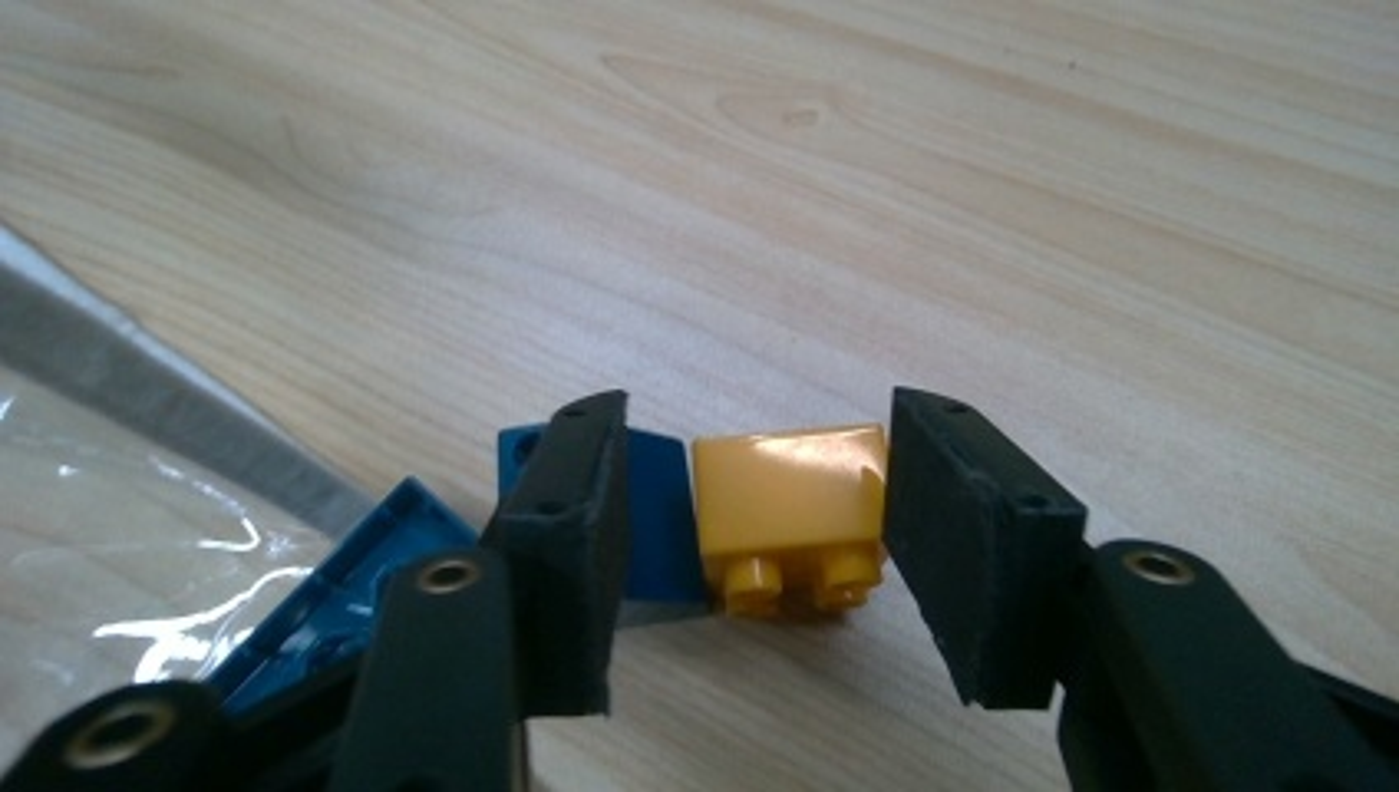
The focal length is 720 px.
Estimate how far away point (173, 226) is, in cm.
18.8
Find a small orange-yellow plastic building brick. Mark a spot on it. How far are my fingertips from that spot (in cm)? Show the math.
Where the fingertips would meet: at (755, 438), depth ≈ 11.2 cm
Small orange-yellow plastic building brick: at (790, 486), depth ≈ 9.6 cm
Ahead = object depth − fingertip depth = 9.6 − 11.2 = -1.6 cm
Right of the fingertips ≈ 0.3 cm
Down from the fingertips ≈ 0.5 cm
Distance = √(ahead² + right² + down²) = √((-1.6)² + 0.3² + 0.5²) = 1.7 cm
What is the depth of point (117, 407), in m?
0.163
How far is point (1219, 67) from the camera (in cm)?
19.2
